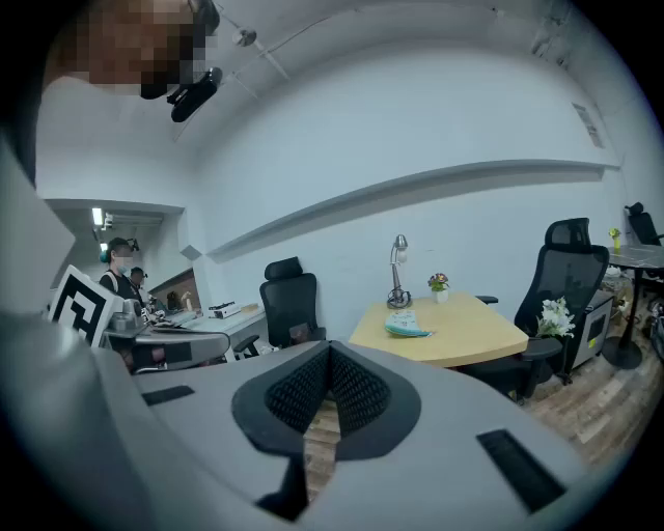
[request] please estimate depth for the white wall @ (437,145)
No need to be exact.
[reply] Approx. 30 inches.
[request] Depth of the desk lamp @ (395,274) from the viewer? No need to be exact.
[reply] Approx. 33 inches.
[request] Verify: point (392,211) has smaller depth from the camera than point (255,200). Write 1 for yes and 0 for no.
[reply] 1
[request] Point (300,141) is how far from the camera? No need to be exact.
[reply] Approx. 43 inches.
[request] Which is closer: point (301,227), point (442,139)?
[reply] Point (442,139).
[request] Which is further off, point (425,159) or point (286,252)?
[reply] Point (286,252).
